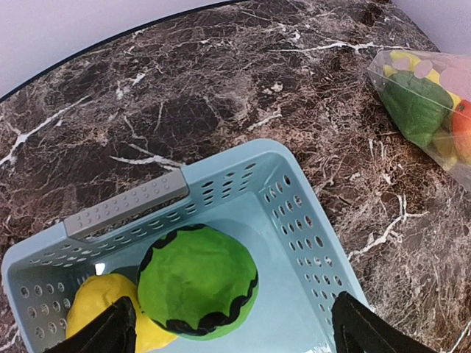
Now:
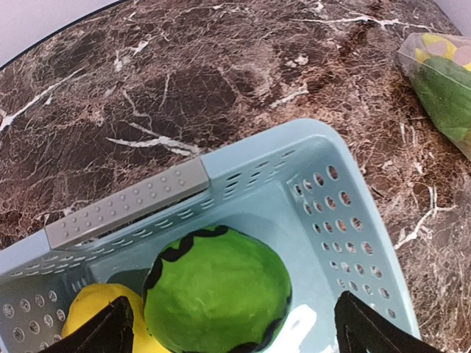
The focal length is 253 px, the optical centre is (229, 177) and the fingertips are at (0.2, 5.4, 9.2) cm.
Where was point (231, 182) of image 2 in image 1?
[206, 189]
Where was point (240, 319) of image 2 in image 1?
[210, 291]
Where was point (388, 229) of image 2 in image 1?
[356, 233]
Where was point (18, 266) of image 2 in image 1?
[39, 252]
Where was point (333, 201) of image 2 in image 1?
[291, 204]
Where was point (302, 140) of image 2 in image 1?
[258, 155]
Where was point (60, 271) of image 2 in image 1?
[69, 265]
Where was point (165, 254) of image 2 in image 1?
[155, 243]
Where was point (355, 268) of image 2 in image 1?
[314, 262]
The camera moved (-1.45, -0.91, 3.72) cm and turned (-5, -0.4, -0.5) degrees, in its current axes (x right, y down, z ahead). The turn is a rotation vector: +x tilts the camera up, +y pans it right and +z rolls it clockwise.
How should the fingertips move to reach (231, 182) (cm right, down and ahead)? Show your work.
In image 1: (206, 189)
Lens distortion: small
Corrected for the turn = (206, 189) rotated by (5, 0.4, 0.5) degrees = (208, 167)
Parallax in x = 208 − 231 = -23 px
Pixels from centre = 208 − 229 = -21 px
Depth = (focal length × move right − pixels from centre × move ahead) ÷ parallax = (253 × (-1.45) − (-21) × 3.72) ÷ (-23) = (-366.85 − (-78.12)) ÷ (-23) = -288.73 ÷ (-23) = 12.6 cm
Right of the camera = (x − centre x) × depth ÷ focal length = (231 − 229) × 12.6 ÷ 253 = 0.1 cm
Down from the camera = (y − centre y) × depth ÷ focal length = (182 − 177) × 12.6 ÷ 253 = 0.2 cm
From the fingertips = (right, down, depth) − fingertips = (0.1, 0.2, 12.6) − (0.2, 5.4, 9.2) = (-0.1, -5.2, 3.4) cm
Would closing now pinch that exact spot? no
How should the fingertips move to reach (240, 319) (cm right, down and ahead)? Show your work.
In image 1: (210, 291)
Lens distortion: too large to triangulate
Depth ≈ 9.5 cm
Right of the camera ≈ 0.5 cm
Down from the camera ≈ 6.0 cm
From the fingertips = (right, down, depth) − fingertips = (0.5, 6.0, 9.5) − (0.2, 5.4, 9.2) = (0.3, 0.6, 0.3) cm
Would closing now pinch that exact spot? yes
